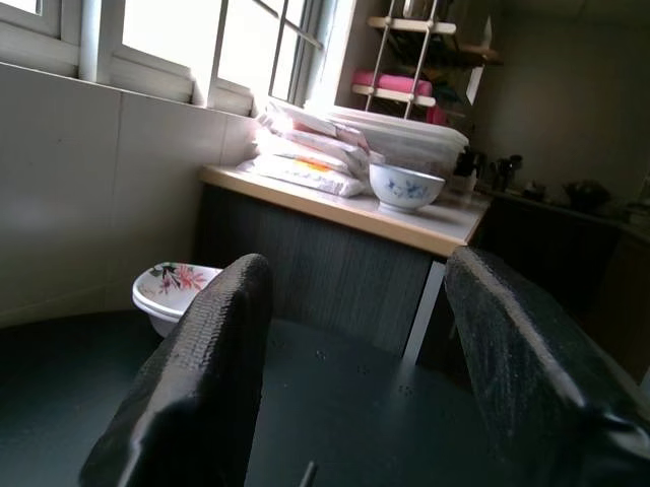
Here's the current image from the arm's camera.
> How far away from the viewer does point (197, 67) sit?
Roughly 68.9cm.
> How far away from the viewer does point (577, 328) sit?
Roughly 6.6cm.
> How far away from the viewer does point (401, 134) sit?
Roughly 78.0cm.
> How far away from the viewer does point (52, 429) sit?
Roughly 29.7cm.
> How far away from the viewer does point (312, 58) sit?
Roughly 99.3cm.
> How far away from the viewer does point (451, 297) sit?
Roughly 9.9cm.
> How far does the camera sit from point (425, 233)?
Roughly 50.8cm.
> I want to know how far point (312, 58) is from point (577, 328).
Roughly 103.4cm.
